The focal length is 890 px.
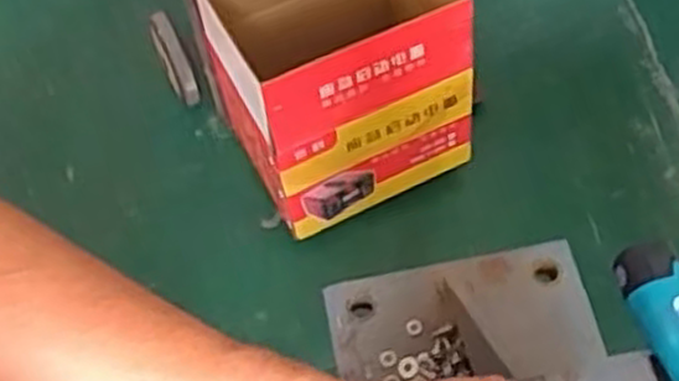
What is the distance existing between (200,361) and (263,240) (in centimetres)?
134.2

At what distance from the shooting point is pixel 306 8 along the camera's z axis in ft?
5.227

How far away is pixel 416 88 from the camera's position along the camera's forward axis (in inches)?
55.98

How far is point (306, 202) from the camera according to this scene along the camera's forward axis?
150.2 cm

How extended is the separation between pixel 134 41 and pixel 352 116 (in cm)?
65.6

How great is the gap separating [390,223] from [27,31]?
924mm

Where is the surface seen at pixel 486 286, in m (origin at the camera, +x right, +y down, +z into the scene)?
(0.118, 0.077, 0.710)

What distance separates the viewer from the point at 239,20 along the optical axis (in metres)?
1.572

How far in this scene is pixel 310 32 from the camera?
1627 mm

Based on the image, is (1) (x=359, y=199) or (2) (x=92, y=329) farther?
(1) (x=359, y=199)

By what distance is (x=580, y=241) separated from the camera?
5.419 feet

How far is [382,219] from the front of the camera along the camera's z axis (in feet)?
5.612

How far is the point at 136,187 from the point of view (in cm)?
185.6

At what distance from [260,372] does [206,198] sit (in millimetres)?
1403

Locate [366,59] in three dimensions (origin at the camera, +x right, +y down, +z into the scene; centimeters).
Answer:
(4.0, -19.3, 131.7)

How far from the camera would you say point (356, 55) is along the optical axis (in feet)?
4.284

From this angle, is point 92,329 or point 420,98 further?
point 420,98

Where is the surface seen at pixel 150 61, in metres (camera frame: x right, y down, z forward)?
(-0.382, -0.263, 1.831)

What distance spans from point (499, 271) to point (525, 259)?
0.077 feet

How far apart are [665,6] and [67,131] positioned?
1369 millimetres
